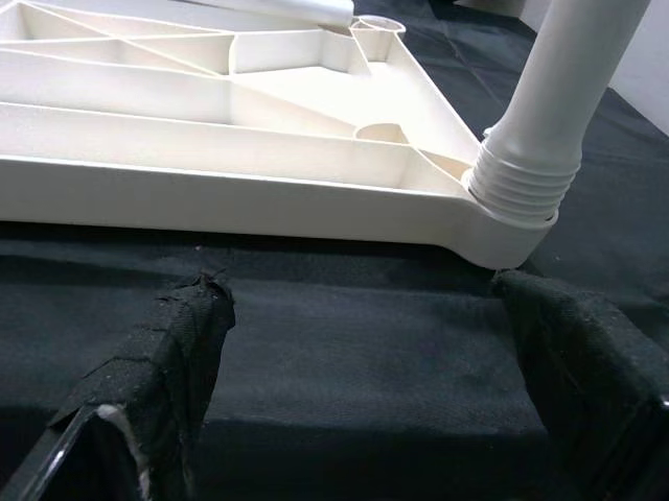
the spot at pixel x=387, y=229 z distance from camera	8.3 in
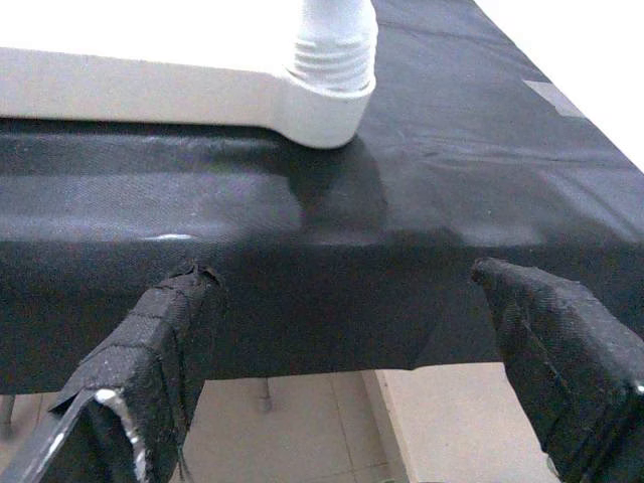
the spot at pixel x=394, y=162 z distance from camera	10.5 in
